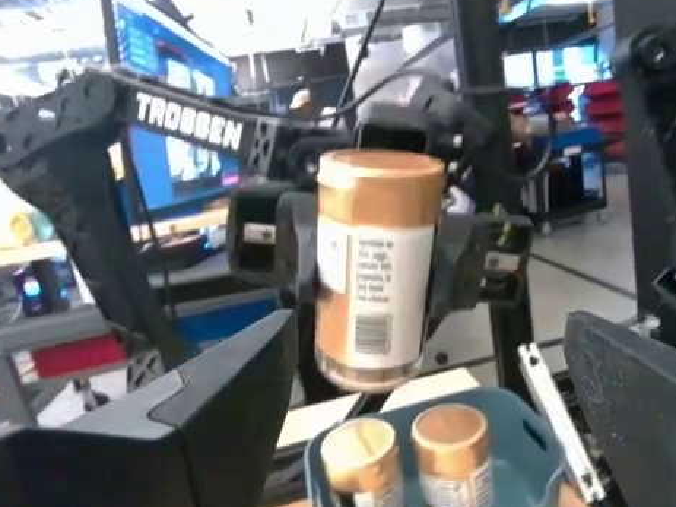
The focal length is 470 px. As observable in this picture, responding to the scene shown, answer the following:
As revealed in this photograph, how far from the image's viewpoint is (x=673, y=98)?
0.466 m

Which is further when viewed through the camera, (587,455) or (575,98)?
(575,98)

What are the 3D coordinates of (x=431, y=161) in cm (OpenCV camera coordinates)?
(4.4, -4.3, 22.0)

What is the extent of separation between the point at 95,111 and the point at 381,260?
31.4 centimetres

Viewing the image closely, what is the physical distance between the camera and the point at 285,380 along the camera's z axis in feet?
0.323

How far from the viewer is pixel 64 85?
402 mm

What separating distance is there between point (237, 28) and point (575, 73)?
3321mm

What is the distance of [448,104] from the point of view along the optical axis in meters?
0.339

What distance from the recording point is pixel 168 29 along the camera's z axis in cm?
105.4

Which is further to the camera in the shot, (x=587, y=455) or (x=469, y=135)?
(x=587, y=455)

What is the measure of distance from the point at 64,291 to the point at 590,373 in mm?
2655

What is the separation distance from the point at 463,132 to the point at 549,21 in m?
5.112

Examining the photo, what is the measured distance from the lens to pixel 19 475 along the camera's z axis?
0.128ft

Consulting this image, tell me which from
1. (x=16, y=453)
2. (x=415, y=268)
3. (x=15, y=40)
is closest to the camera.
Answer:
(x=16, y=453)

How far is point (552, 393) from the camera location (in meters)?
0.448

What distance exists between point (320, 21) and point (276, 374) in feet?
16.181

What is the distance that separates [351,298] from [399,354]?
0.038m

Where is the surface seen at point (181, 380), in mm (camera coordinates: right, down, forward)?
(-23, 19, 74)

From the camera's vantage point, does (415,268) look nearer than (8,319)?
Yes

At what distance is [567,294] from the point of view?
316.4 cm

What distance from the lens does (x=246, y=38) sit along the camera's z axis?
14.756ft

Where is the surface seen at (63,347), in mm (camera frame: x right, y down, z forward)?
(-1174, 403, 2151)

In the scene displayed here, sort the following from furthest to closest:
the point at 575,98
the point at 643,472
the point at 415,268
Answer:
the point at 575,98 > the point at 415,268 > the point at 643,472
